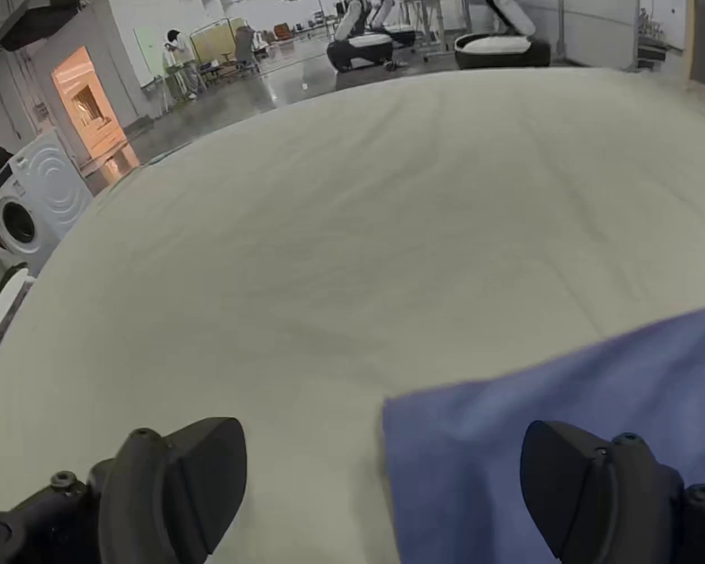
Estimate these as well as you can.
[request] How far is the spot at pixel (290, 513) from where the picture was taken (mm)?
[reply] 132
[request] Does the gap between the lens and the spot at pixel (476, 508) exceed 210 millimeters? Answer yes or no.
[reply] no
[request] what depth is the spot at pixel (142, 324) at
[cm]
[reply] 26.3
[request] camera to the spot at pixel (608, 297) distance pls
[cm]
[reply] 16.4
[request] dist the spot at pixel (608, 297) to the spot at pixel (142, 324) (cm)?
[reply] 38.1
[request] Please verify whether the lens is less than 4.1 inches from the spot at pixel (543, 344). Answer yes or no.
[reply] no
